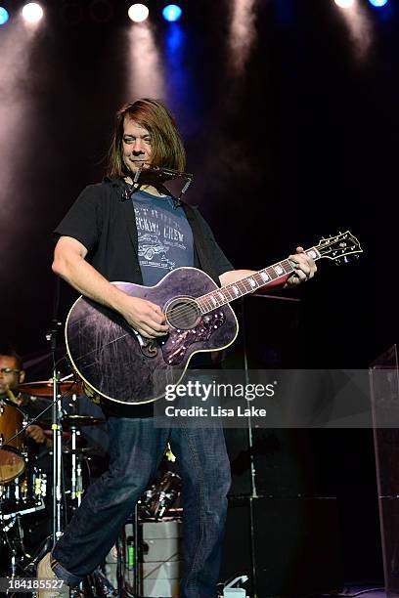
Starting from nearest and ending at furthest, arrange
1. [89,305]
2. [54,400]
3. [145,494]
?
[89,305]
[54,400]
[145,494]

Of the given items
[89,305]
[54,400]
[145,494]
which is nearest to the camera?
[89,305]

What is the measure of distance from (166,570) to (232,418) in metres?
1.50

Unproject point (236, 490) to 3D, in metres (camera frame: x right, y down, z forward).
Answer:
(0.25, 1.28, 4.99)

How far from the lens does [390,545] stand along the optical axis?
4.00 meters

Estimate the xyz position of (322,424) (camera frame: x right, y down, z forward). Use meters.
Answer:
(0.98, 1.00, 5.95)

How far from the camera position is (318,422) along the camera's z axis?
5.75 meters

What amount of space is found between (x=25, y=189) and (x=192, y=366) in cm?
443

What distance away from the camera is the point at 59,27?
6977 mm

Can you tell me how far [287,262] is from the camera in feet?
10.8

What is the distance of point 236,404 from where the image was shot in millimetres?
5188

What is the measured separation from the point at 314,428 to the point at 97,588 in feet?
6.95

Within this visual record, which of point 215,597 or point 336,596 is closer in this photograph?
point 215,597

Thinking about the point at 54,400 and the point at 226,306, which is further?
the point at 54,400

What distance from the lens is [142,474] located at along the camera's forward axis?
9.45ft

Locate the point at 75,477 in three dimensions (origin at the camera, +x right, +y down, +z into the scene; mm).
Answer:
(-925, 1335, 5574)

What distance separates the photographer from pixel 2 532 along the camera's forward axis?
17.9ft

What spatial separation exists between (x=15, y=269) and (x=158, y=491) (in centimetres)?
247

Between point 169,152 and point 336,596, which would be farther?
point 336,596

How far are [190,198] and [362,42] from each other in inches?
84.5

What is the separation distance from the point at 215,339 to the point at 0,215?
445 centimetres

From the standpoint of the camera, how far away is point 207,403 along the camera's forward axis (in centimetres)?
298

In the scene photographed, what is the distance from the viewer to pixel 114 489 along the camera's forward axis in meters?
2.83
